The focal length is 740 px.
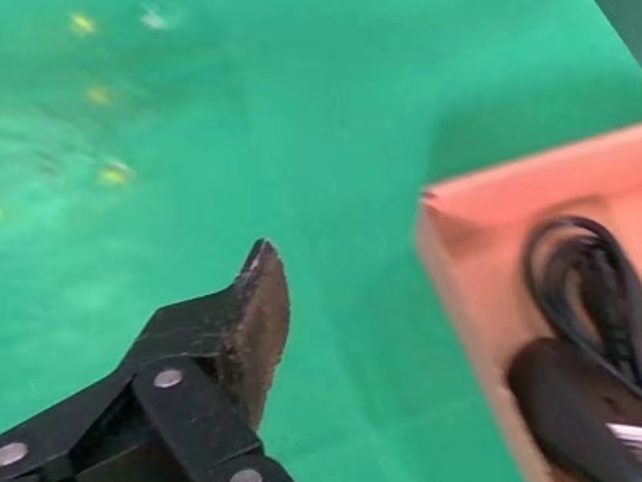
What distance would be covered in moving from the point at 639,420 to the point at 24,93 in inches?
14.36

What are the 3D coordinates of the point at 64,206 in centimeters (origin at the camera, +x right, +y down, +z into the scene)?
(-12.6, -1.8, 39.8)

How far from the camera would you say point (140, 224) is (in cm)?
39.5

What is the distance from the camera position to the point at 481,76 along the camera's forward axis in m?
0.46

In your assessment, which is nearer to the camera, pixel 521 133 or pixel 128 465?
pixel 128 465

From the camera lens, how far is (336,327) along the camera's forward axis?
1.205 feet

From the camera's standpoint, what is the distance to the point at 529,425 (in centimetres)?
32.2

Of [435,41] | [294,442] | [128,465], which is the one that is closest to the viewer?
[128,465]

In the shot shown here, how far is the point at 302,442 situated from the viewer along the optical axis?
13.25 inches

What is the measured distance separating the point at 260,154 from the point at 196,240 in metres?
0.07

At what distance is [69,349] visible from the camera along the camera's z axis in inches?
14.02

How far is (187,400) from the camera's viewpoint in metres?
0.10

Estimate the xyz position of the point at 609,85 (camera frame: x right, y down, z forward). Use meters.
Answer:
(0.190, -0.104, 0.461)

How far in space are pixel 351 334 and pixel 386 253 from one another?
2.01 inches

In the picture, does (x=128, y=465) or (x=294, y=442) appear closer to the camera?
(x=128, y=465)

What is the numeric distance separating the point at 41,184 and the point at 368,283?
175mm

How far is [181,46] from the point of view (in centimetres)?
46.5

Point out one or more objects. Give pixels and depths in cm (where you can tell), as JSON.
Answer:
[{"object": "mouse", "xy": [602, 427], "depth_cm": 29.9}, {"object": "data cable", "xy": [582, 285]}, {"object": "box", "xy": [472, 251], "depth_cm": 38.8}]
